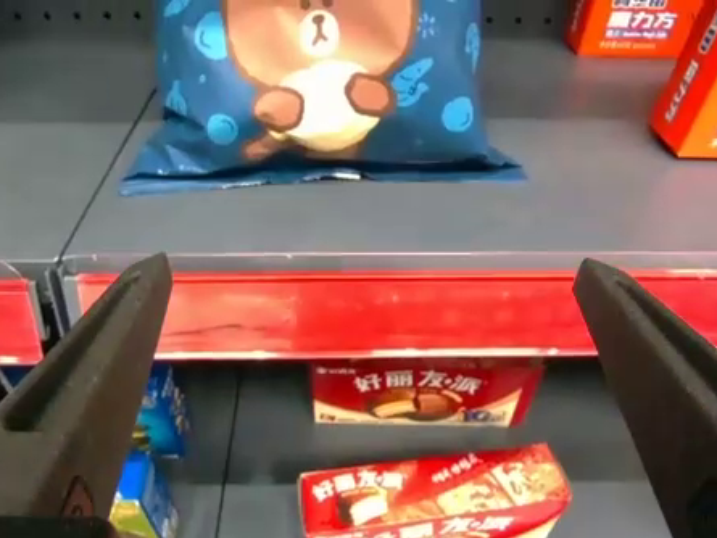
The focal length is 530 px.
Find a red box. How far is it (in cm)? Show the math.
Pixel: (422, 513)
Edge pixels: (305, 526), (571, 494)
Size in pixels = sqrt((571 - 305)**2 + (526 - 494)**2) = 268 px
Physical size ~ 24.7 cm
Distance = focal length * physical size / size in pixels = 530 * 24.7 / 268 = 48.8 cm
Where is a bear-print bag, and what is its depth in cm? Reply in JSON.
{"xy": [318, 87], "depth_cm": 24.7}
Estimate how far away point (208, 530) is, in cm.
54.9
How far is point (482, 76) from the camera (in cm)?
39.7
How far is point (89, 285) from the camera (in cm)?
23.6
